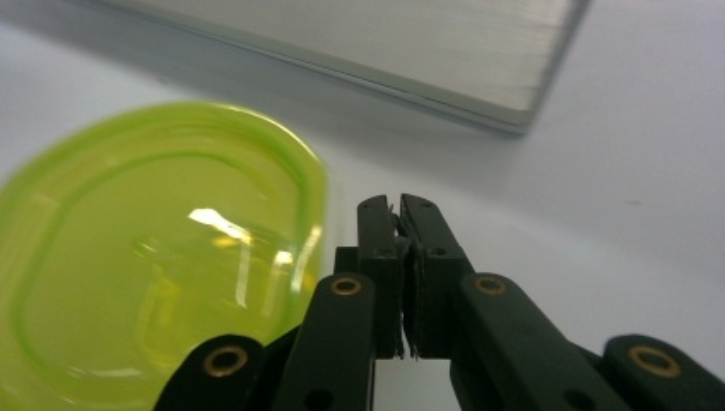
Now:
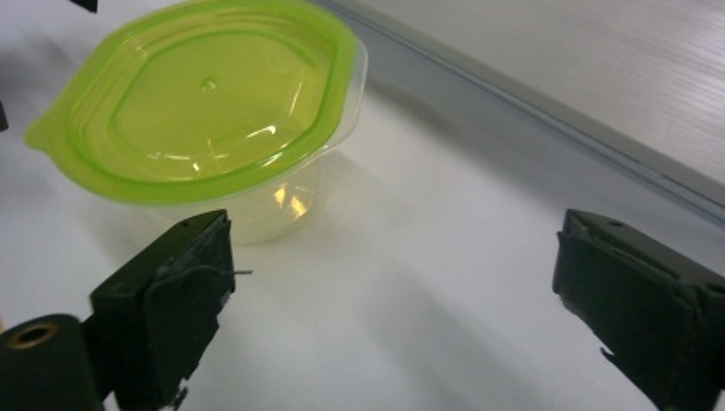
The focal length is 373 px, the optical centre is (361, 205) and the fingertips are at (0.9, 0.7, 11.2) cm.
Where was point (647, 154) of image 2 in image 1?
[413, 85]
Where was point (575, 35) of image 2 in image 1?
out of view
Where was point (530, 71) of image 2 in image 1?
[311, 37]
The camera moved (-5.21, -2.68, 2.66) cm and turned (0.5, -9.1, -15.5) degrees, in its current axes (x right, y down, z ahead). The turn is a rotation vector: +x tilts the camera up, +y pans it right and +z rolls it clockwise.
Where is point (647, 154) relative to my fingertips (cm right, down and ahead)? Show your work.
Match in image 1: (413, 85)
Lens distortion: small
Corrected for the turn = (413, 85) rotated by (-0.5, 9.1, 15.5) degrees = (506, 111)
Disparity in x = 506 - 647 = -141 px
Pixels from centre = 506 - 361 = 145 px
Depth = (focal length * move right - pixels from centre * move ahead) / disparity = (373 * (-5.21) - 145 * 2.66) / (-141) = (-1943.33 - 385.7) / (-141) = -2329.03 / (-141) = 16.5 cm
Right of the camera ≈ 12.8 cm
Down from the camera ≈ -2.2 cm
From the fingertips = (right, down, depth) - fingertips = (12.8, -2.2, 16.5) - (0.9, 0.7, 11.2) = (11.9, -2.9, 5.3) cm
Between the fingers? no
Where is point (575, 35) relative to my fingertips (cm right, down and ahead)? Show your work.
Match in image 1: out of view, so can't triangulate
Estimated depth ≈ 19.9 cm
Right of the camera ≈ 11.5 cm
Down from the camera ≈ -9.2 cm
From the fingertips = (right, down, depth) - fingertips = (11.5, -9.2, 19.9) - (0.9, 0.7, 11.2) = (10.6, -9.9, 8.7) cm
Between the fingers? no
